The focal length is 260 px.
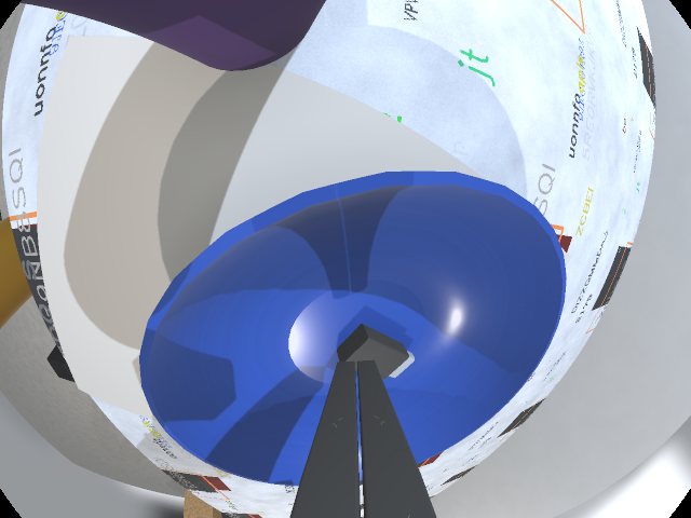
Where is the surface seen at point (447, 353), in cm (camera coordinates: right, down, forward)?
(6.7, 6.2, 15.3)

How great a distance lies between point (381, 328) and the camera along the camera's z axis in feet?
0.454

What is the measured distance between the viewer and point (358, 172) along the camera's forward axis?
103 millimetres

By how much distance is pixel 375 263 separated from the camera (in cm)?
11.7

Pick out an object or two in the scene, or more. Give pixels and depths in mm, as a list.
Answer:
- bowl (341,277): 118 mm
- plug (377,350): 127 mm

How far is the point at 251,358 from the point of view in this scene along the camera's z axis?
0.121 meters

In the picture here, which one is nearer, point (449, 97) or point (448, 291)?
point (449, 97)

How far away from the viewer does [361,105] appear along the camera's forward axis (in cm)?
9.1

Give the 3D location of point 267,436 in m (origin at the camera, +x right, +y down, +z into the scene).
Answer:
(-0.048, 0.109, 0.127)

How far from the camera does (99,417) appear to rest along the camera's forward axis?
1150mm

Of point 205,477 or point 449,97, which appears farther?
point 205,477

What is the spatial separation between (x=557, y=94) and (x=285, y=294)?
204 mm

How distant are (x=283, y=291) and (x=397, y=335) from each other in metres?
0.073

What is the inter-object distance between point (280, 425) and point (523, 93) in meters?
0.245

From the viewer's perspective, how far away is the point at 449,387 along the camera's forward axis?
0.505 feet

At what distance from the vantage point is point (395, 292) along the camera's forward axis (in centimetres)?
13.0

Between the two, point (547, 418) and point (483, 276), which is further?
point (547, 418)

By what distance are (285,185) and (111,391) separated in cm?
21.2
